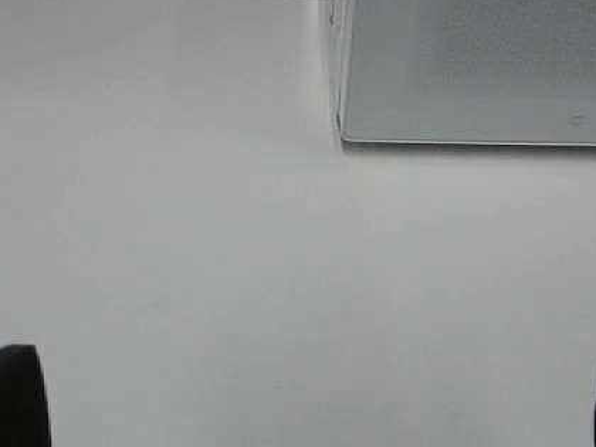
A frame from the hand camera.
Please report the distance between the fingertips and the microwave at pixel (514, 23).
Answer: Around 36.8 centimetres to the microwave at pixel (514, 23).
